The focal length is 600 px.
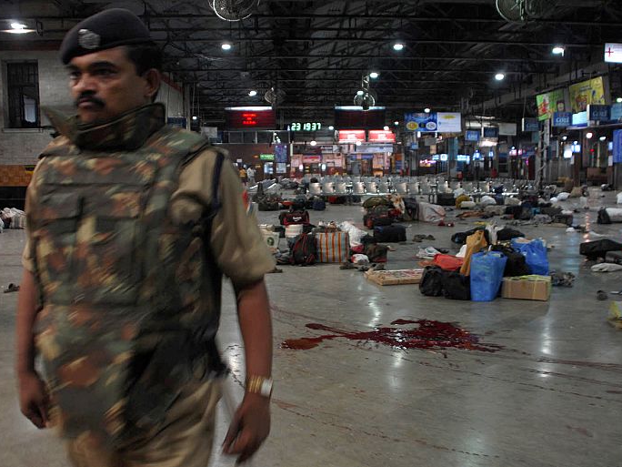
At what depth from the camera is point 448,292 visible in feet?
24.3

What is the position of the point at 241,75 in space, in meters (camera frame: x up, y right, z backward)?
(9.64, -4.23, -36.36)

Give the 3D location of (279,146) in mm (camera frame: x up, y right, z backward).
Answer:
(6945, -2489, -47414)

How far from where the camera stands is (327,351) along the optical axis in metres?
5.27

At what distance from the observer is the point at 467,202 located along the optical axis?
21328mm

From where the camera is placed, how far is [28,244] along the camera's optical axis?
1522 millimetres

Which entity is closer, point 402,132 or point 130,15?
point 130,15

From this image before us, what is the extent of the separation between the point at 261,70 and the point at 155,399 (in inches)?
1155

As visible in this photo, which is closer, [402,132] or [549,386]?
[549,386]

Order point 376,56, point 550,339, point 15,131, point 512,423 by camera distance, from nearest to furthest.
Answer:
point 512,423 < point 550,339 < point 15,131 < point 376,56

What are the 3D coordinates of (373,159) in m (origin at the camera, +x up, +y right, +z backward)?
(7.44, 6.30, -60.00)

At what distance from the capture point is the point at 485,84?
3837 centimetres

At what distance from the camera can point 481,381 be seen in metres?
4.43

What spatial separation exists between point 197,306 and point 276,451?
86.2 inches

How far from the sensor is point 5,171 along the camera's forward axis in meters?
22.2

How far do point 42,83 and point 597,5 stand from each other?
1981 cm

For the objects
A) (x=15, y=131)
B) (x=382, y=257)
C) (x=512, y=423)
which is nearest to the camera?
(x=512, y=423)

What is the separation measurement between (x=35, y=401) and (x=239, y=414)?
1.92 feet

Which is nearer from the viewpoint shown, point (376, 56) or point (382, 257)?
point (382, 257)

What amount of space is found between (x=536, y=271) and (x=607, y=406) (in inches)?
164

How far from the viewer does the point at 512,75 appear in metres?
35.2

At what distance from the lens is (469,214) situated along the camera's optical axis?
1859 centimetres

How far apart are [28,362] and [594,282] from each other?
823 centimetres
